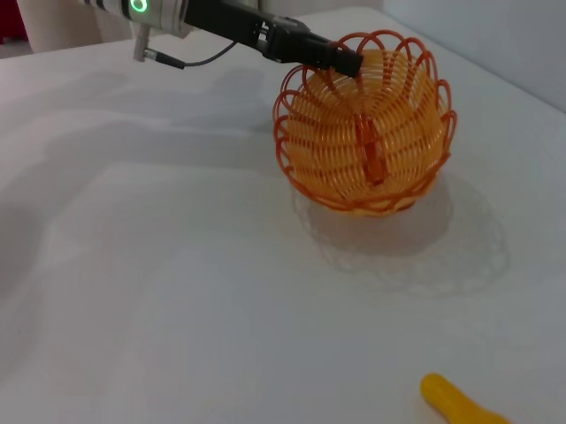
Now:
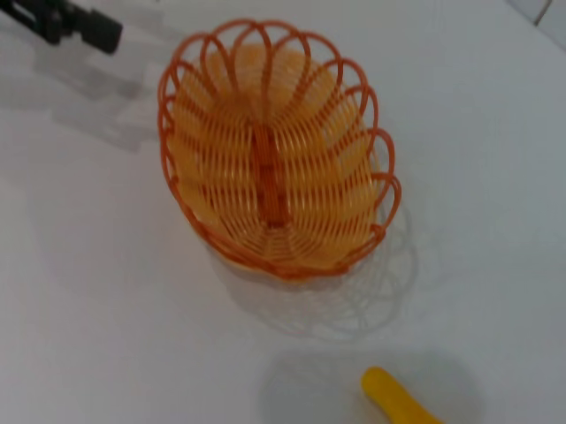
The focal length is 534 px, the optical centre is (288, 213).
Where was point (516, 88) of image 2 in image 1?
out of view
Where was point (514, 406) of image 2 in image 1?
out of view
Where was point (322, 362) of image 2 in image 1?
[383, 373]
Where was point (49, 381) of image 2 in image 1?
[152, 372]
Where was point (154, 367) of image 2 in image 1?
[236, 367]
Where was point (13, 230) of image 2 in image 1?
[138, 271]
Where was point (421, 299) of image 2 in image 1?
[480, 328]
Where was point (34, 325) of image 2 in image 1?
[146, 333]
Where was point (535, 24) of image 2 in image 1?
out of view
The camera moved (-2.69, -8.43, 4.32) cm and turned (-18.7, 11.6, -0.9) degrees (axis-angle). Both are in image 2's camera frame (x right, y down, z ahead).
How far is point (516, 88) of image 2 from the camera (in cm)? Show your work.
In image 1: out of view, so can't triangulate
Depth ≈ 40.4 cm
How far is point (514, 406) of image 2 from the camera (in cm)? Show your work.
In image 1: out of view, so can't triangulate
Depth ≈ 26.2 cm
